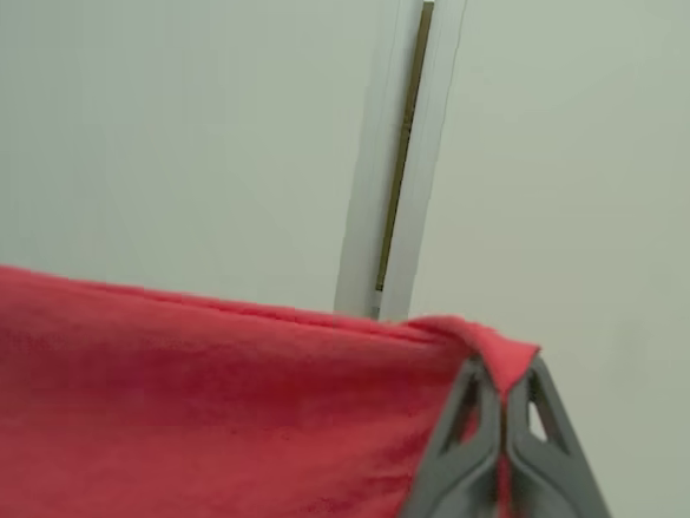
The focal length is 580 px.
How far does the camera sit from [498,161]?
1.876 ft

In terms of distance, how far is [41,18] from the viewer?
2.573ft

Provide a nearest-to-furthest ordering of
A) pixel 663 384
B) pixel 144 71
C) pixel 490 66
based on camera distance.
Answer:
pixel 663 384, pixel 490 66, pixel 144 71

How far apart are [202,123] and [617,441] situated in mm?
554

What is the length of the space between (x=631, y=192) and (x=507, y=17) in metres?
0.21

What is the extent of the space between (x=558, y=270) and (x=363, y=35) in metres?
0.31

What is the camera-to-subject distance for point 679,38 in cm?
50.9

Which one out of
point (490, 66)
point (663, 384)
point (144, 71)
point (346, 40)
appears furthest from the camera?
point (144, 71)

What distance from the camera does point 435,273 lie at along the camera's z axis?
1.942 ft

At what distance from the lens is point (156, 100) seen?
72.5 cm

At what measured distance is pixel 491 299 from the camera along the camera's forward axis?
1.867 feet

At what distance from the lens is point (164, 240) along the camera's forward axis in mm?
720

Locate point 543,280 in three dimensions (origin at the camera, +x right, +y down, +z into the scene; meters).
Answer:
(0.193, 0.019, 0.550)

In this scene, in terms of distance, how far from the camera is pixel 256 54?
679mm

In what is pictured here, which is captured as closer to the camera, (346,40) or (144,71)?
(346,40)

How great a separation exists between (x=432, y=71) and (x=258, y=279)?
0.29 m

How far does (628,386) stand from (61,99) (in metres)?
0.71

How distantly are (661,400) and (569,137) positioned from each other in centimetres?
27.0

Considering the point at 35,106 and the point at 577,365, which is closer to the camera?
the point at 577,365

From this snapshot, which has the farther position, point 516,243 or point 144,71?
point 144,71

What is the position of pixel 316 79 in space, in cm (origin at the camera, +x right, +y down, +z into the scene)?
(-2.5, -18.6, 65.3)

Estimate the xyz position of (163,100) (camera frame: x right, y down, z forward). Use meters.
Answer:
(-0.192, -0.171, 0.722)

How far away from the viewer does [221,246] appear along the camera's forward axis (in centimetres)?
69.2
